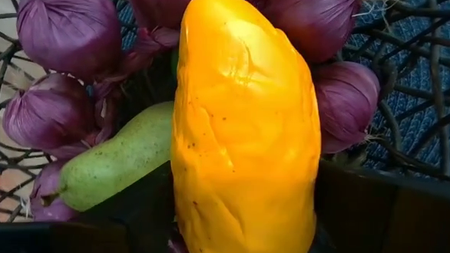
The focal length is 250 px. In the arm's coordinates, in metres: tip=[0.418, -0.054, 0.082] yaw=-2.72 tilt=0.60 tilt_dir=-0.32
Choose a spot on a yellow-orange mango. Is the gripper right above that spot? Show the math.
Yellow-orange mango: pixel (246, 126)
Spot straight below the gripper: (242, 168)
Gap right in the image ~ 0.013 m
Gap up in the image ~ 0.017 m
Image right, in the arm's axes = (cos(yaw), sin(yaw)) = (cos(-2.72), sin(-2.72)) = (-0.912, -0.409)
Image up, in the arm's axes = (-sin(yaw), cos(yaw)) = (0.409, -0.912)
Move = gap right * image right + gap up * image up = 0.013 * (-0.912, -0.409) + 0.017 * (0.409, -0.912) = (-0.005, -0.021) m
New position = tip + move = (0.418, -0.054) + (-0.005, -0.021) = (0.413, -0.075) m
Distance to move = sqrt((-0.005)**2 + (-0.021)**2) = 0.022 m
Lined up (within 0.02 m)? 0.022 >= 0.02, so no
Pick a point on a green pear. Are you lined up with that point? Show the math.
Green pear: pixel (114, 165)
Spot straight below the gripper: (242, 168)
Gap right in the image ~ -0.055 m
Gap up in the image ~ 0.000 m
Image right, in the arm's axes = (cos(yaw), sin(yaw)) = (cos(-2.72), sin(-2.72)) = (-0.912, -0.409)
Image up, in the arm's axes = (-sin(yaw), cos(yaw)) = (0.409, -0.912)
Move = gap right * image right + gap up * image up = -0.055 * (-0.912, -0.409) + 0.000 * (0.409, -0.912) = (0.050, 0.022) m
New position = tip + move = (0.418, -0.054) + (0.050, 0.022) = (0.468, -0.032) m
Distance to move = sqrt(0.050**2 + 0.022**2) = 0.055 m
Lined up (within 0.02 m)? 0.055 >= 0.02, so no
